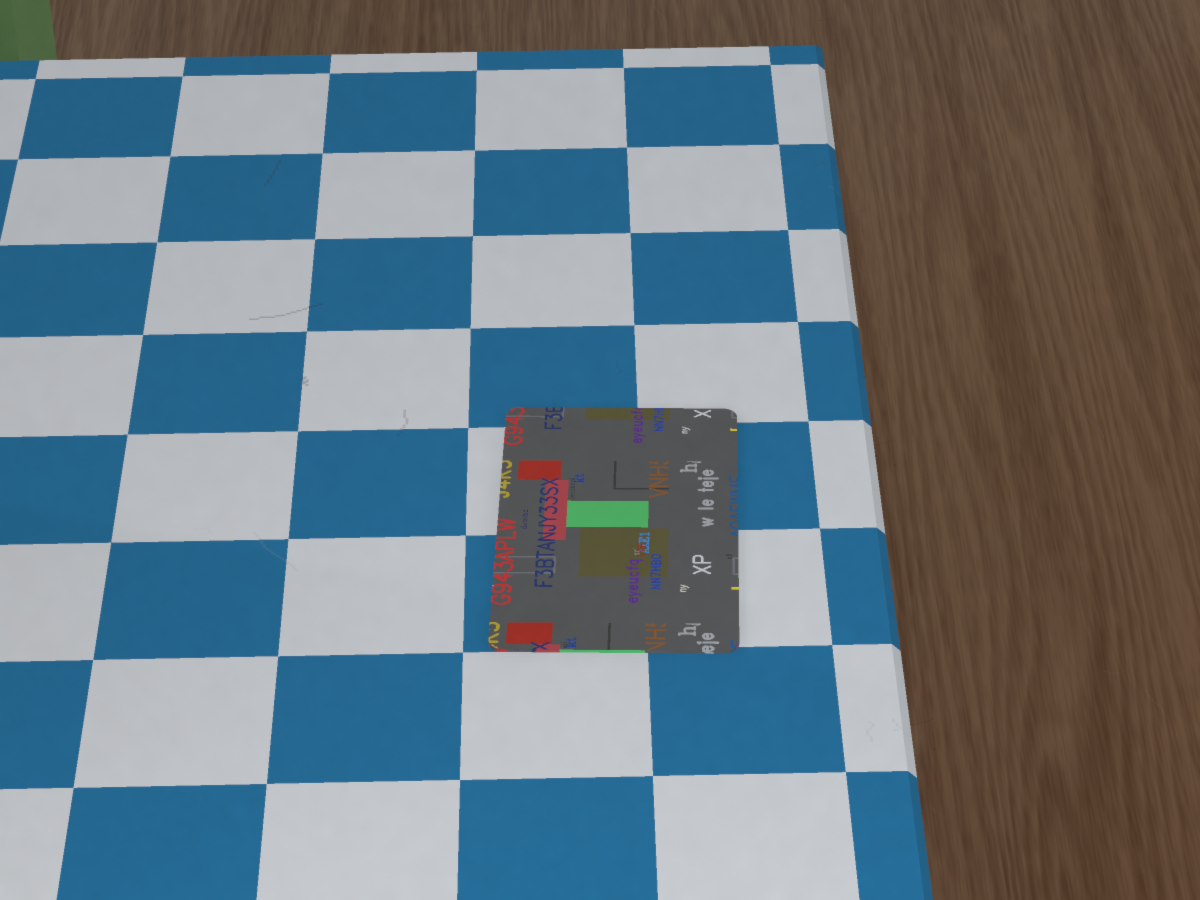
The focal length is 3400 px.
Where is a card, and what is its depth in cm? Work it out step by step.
Position in the image: (617, 532)
Endpoints: (497, 529), (737, 531)
Apparent span = sqrt((737 - 497)^2 + (531 - 529)^2) = 240 px
Actual span: about 5.4 cm
Distance from the camera = focal length * actual span / apparent span = 3400 * 5.4 / 240 = 76.5 cm
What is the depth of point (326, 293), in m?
0.837
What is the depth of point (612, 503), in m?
0.769
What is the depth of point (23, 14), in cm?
211.0
